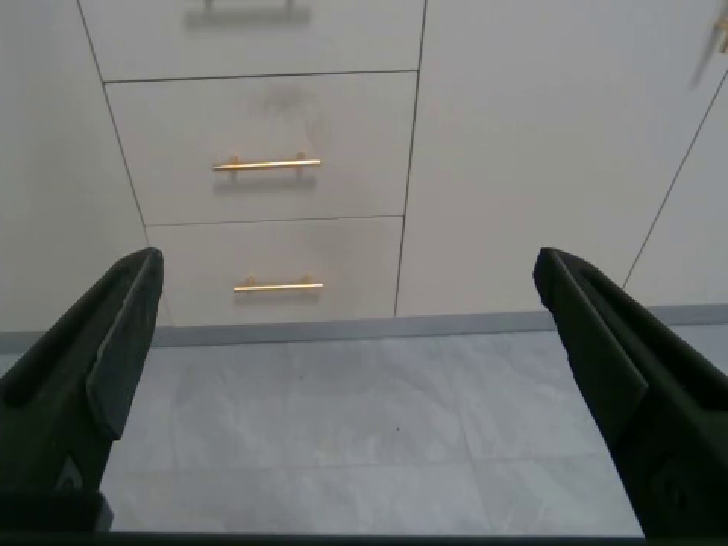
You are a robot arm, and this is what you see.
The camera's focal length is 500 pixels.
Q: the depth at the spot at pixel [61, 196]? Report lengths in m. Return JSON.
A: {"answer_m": 0.664}
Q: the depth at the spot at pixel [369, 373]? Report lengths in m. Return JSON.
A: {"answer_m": 0.913}
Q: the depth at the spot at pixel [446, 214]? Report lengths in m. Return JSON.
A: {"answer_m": 0.754}
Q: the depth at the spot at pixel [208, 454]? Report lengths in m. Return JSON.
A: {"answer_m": 0.804}
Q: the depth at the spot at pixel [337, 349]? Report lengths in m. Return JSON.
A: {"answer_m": 0.945}
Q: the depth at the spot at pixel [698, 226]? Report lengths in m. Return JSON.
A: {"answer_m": 0.837}
